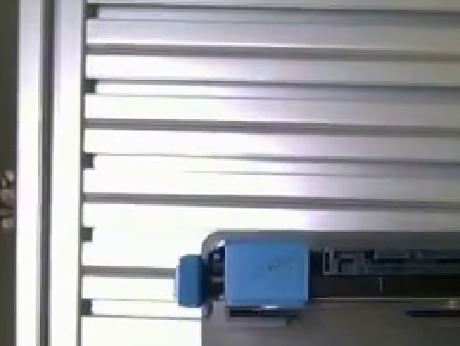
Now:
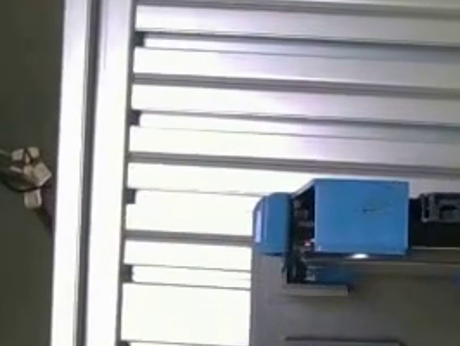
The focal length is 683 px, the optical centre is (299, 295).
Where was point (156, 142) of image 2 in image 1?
[109, 183]
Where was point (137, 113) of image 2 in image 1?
[90, 156]
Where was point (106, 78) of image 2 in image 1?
[60, 124]
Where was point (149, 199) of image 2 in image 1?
[104, 236]
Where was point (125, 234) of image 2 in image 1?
[82, 270]
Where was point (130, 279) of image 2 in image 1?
[89, 312]
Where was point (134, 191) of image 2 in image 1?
[90, 229]
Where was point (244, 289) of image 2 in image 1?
[196, 319]
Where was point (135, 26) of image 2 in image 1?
[86, 74]
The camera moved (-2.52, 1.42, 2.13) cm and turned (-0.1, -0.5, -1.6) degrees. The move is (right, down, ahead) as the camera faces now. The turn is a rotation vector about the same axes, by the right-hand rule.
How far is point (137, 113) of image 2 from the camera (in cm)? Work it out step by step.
Same point in image 1: (90, 156)
Lens distortion: small
Corrected for the turn = (90, 156) rotated by (0.1, 0.5, 1.6) degrees = (100, 149)
Parallax in x = 100 − 137 = -37 px
Pixels from centre = 100 − 299 = -199 px
Depth = (focal length × move right − pixels from centre × move ahead) / parallax = (683 × (-2.52) − (-199) × 2.13) / (-37) = (-1721.16 − (-423.87)) / (-37) = -1297.29 / (-37) = 35.1 cm
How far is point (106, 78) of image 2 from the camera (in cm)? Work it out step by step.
Same point in image 1: (60, 124)
Lens distortion: small
Corrected for the turn = (60, 124) rotated by (0.1, 0.5, 1.6) degrees = (71, 117)
Parallax in y = 117 − 78 = 39 px
Pixels from centre = 117 − 295 = -178 px
Depth = (focal length × move down − pixels from centre × move ahead) / parallax = (683 × 1.42 − (-178) × 2.13) / 39 = (969.86 − (-379.14)) / 39 = 1349 / 39 = 34.6 cm
